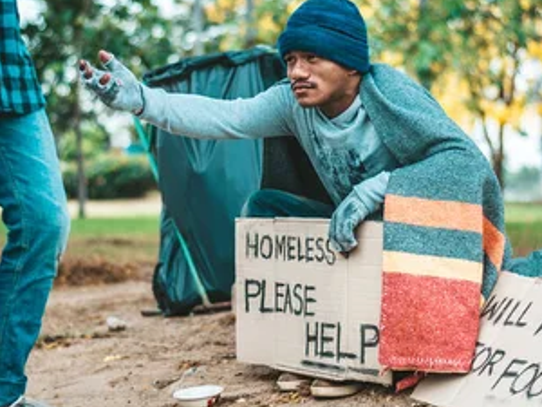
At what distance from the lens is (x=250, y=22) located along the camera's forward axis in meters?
27.9

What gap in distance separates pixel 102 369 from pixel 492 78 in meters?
33.2

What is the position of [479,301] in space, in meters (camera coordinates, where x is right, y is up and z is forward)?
(0.70, -0.33, 3.98)

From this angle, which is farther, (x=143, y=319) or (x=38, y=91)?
(x=143, y=319)

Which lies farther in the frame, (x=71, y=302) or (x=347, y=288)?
(x=71, y=302)

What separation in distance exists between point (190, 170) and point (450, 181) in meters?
2.61

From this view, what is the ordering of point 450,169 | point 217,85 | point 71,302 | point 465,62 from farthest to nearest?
point 465,62
point 71,302
point 217,85
point 450,169

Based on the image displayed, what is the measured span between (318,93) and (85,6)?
9827 millimetres

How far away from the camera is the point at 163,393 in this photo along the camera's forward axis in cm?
450

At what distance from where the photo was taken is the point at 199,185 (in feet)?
20.9

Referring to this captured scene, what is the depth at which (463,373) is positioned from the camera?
12.8ft

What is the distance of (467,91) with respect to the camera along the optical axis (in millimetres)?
40097

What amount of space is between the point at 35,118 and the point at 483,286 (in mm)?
1707

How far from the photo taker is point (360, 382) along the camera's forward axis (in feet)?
13.8

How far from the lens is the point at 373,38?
26027 mm

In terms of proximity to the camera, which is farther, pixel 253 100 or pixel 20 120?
pixel 253 100

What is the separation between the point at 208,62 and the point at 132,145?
81cm

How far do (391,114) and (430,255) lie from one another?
20.4 inches

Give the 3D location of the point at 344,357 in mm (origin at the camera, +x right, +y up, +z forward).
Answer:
(254, -533, 4129)

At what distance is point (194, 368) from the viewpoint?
16.1 ft

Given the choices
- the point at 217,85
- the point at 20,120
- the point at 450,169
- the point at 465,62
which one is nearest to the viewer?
the point at 20,120

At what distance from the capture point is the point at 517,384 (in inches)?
147

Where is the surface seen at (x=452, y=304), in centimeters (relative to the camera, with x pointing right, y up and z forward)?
(60, -33, 391)
